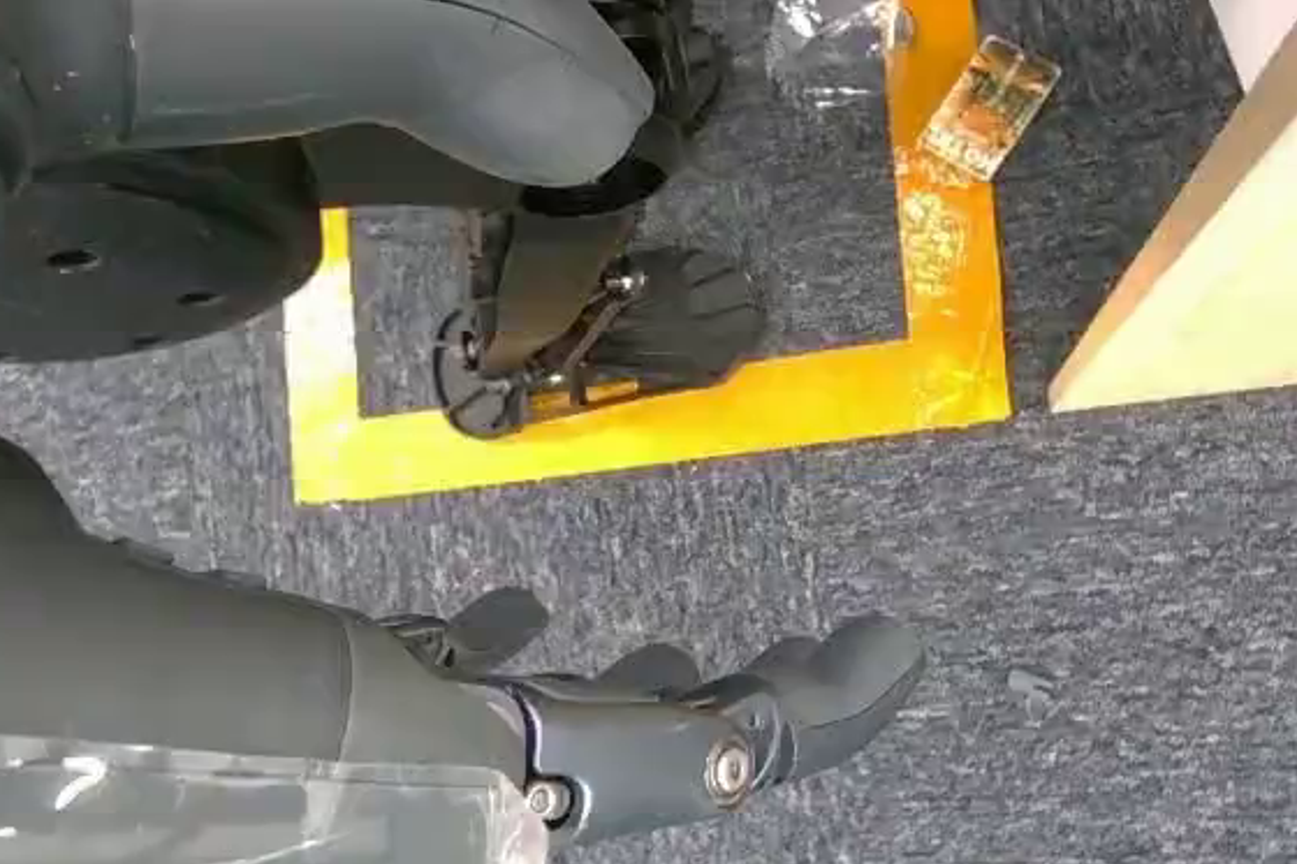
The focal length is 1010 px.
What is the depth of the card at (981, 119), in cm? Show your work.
True size: about 8.6 cm
Edges: (953, 164), (1025, 53)
Apparent size = sqrt((1025 - 953)^2 + (164 - 53)^2) = 132 px
Distance from the camera = focal length * true size / apparent size = 1010 * 8.6 / 132 = 65.8 cm
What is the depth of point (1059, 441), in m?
0.625
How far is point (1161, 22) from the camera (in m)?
0.634
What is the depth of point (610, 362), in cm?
68.7
